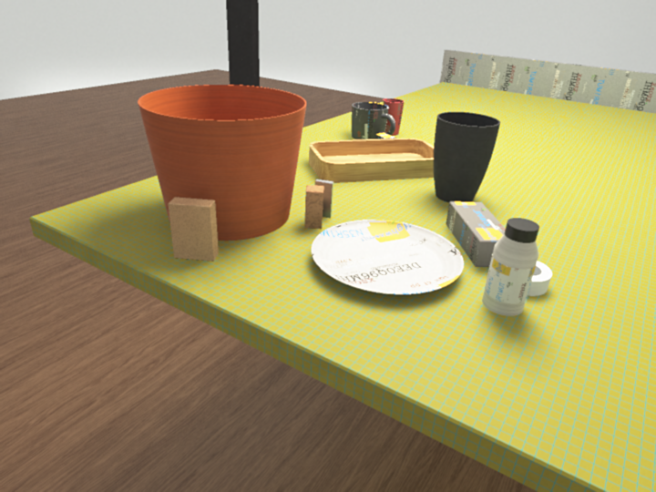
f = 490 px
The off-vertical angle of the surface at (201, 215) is 0 degrees.
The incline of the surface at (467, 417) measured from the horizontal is 0 degrees.
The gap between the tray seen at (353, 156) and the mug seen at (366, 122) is 59 millimeters.
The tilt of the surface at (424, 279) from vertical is 90 degrees.
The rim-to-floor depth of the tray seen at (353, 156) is 28 millimeters.
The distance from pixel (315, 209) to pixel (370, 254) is 102 millimeters.
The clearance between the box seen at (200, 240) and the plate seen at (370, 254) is 110 millimeters.
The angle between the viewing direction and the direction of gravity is 62 degrees.
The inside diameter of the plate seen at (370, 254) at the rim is 172 millimeters.
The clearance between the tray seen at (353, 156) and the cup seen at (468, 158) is 48 millimeters.
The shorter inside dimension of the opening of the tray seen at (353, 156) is 115 millimeters.
